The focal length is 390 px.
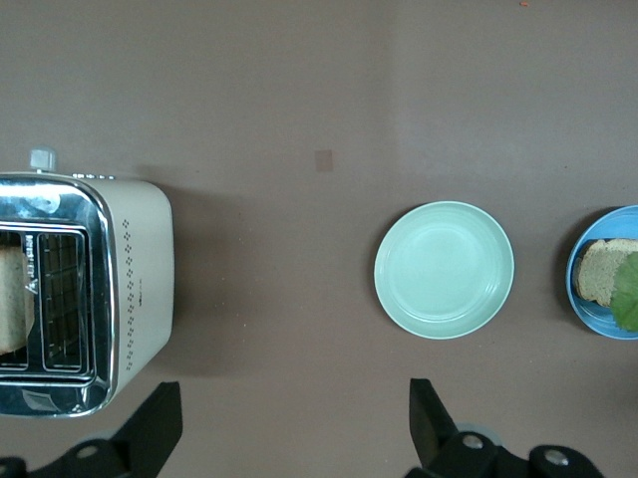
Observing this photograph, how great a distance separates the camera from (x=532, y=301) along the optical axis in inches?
22.64

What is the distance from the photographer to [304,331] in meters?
0.576

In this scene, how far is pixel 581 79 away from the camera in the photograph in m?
0.532

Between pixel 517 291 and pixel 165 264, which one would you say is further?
pixel 517 291

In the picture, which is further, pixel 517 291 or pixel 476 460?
pixel 517 291

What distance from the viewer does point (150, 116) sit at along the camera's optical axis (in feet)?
1.732

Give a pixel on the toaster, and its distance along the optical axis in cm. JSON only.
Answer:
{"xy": [135, 289], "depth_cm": 41.9}

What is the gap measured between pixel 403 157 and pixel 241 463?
1.741ft

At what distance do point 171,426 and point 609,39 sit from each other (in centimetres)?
68.5

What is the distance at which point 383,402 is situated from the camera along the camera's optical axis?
23.39 inches

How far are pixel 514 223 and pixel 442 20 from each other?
30.0 cm

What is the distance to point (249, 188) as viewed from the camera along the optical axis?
54.5 centimetres

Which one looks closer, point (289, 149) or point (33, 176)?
point (33, 176)

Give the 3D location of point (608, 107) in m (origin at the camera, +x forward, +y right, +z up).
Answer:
(0.537, 0.402, 0.192)

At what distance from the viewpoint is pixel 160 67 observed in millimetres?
519

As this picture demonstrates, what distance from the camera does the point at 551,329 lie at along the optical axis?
22.89 inches

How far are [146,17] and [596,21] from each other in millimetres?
608

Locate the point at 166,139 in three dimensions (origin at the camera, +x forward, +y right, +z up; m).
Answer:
(0.533, -0.215, 0.143)
